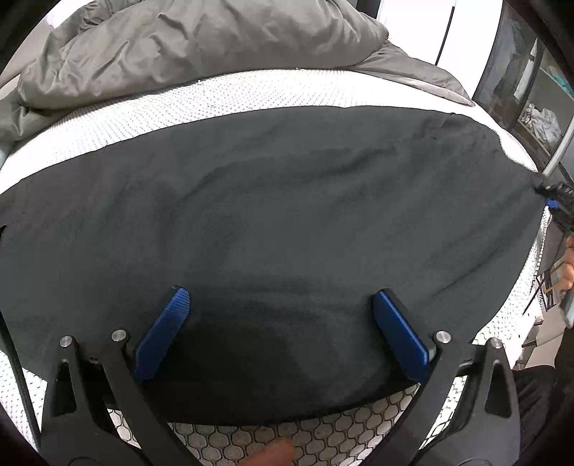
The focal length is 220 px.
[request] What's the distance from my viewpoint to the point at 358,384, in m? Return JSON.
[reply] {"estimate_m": 0.10}
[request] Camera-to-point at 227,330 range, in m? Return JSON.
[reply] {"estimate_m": 0.11}
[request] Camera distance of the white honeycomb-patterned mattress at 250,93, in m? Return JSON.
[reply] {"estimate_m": 0.31}
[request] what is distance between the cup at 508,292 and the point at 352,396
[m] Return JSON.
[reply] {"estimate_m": null}
